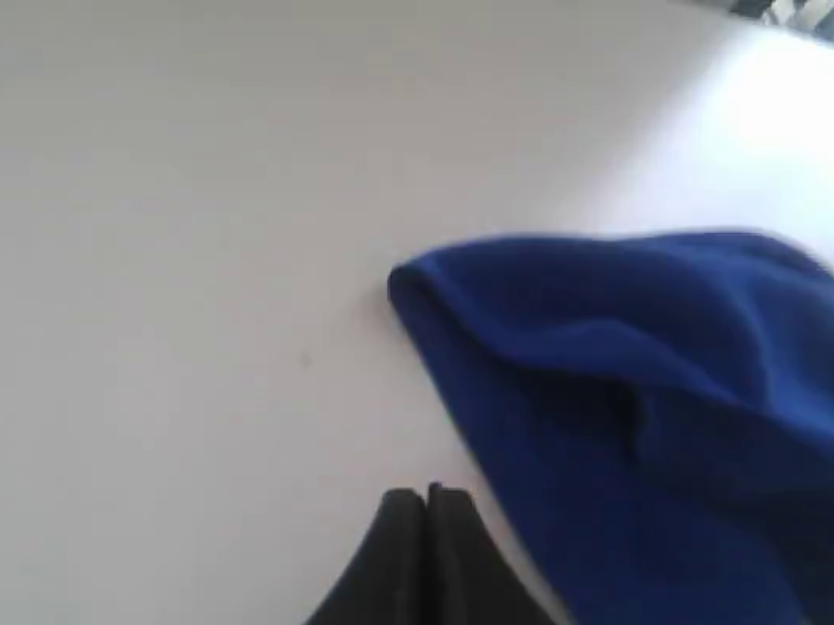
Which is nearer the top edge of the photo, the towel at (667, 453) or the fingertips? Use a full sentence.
The towel at (667, 453) is closer to the top edge than the fingertips.

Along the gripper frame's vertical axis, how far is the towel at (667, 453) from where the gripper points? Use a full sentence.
In the gripper's own frame, the vertical correction needed to align with the towel at (667, 453) is 2.3 inches down.

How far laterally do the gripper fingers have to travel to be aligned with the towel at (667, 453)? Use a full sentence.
In the left-right direction, the towel at (667, 453) is displaced from the claw by 3.4 inches right.

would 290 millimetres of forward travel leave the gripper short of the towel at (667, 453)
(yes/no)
no

